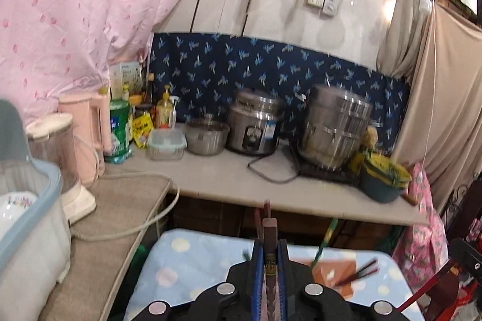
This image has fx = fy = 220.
(1) Compared to 90 mm, is the metal bowl located at x=206, y=135 wider?
a) Yes
b) No
Solution: a) Yes
(2) Find the distance between the metal bowl located at x=206, y=135 and the camera.
a) 818 mm
b) 438 mm
Solution: a) 818 mm
